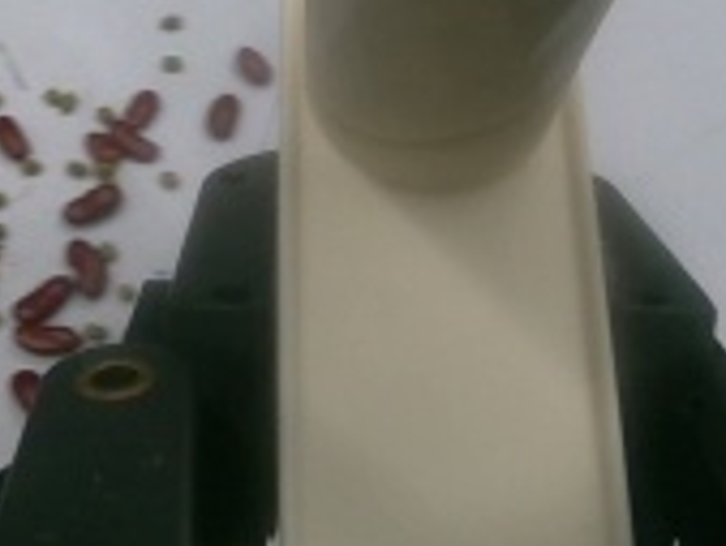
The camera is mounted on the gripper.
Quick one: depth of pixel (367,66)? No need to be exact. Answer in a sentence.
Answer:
In this image, the depth of pixel (367,66) is roughly 8 cm.
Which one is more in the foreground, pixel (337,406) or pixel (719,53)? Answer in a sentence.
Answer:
Between pixel (337,406) and pixel (719,53), the one closer to the camera is pixel (337,406).
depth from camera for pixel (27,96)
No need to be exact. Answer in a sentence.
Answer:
The range from the camera to pixel (27,96) is 25 cm.
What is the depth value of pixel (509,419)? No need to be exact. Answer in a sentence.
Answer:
The distance from the camera to pixel (509,419) is 8 cm.
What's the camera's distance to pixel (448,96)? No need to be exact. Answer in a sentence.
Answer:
As far as I can tell, pixel (448,96) is 8 cm from the camera.
